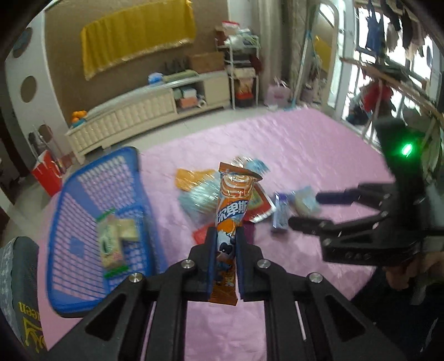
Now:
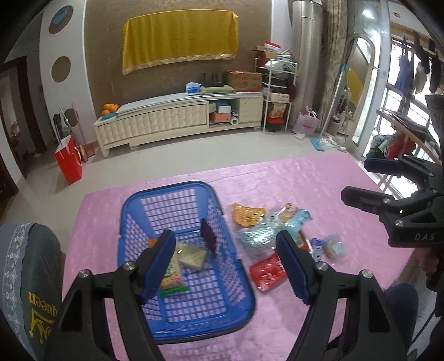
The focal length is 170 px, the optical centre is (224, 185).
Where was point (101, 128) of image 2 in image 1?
[72, 136]
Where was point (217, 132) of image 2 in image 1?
[187, 118]
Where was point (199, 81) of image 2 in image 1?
[160, 71]
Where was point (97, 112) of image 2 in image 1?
[68, 123]
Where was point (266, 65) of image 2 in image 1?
[226, 43]
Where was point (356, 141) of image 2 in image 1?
[332, 105]
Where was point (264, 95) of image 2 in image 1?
[228, 72]
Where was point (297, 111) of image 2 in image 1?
[266, 84]
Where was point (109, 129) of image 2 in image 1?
[80, 135]
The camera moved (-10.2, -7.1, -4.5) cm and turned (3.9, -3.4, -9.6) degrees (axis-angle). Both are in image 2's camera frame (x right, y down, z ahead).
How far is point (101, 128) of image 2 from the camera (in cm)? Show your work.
In image 1: (72, 136)
Lens distortion: too large to triangulate
Depth: about 121.7 cm
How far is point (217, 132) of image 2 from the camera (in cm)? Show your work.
In image 1: (187, 118)
Lens distortion: too large to triangulate
Depth: about 170.7 cm
